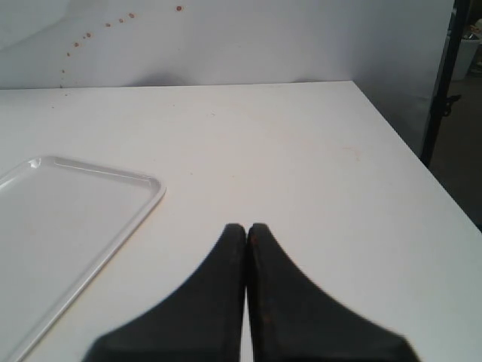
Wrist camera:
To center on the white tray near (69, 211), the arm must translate left.
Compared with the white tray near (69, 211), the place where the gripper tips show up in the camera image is lower.
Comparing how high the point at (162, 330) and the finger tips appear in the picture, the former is lower.
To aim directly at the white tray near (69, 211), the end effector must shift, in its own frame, down.
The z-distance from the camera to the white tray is 0.406 m.
